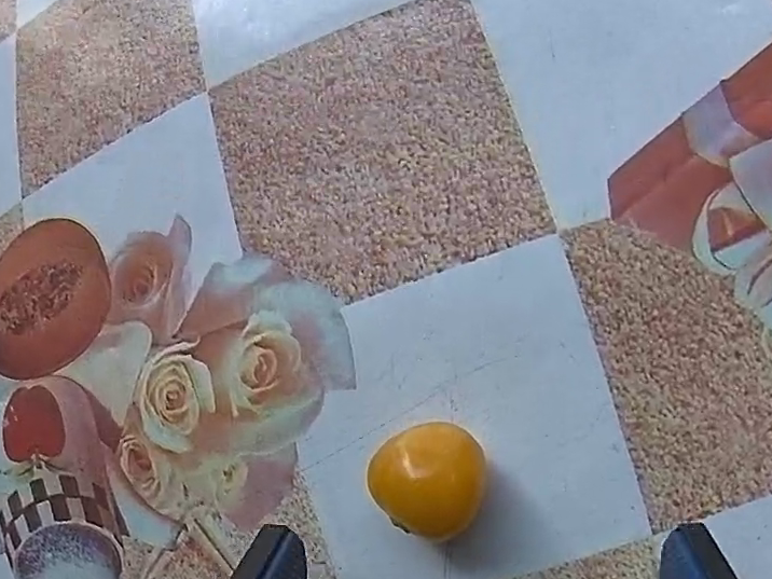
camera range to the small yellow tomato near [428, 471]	116 millimeters
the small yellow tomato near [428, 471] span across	21 millimeters
